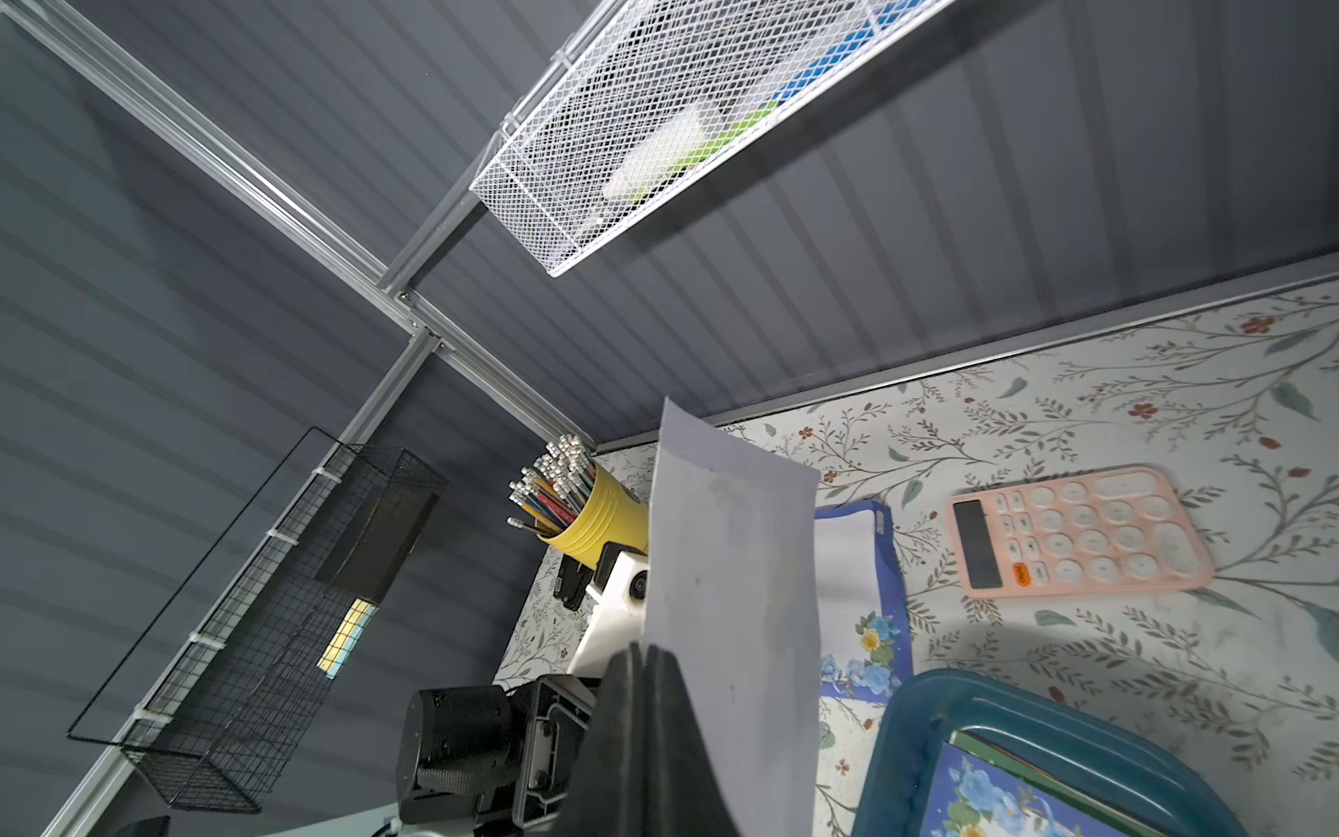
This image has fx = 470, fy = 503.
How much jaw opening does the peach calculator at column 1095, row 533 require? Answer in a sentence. The estimated width of the peach calculator at column 1095, row 533 is 3.4 in.
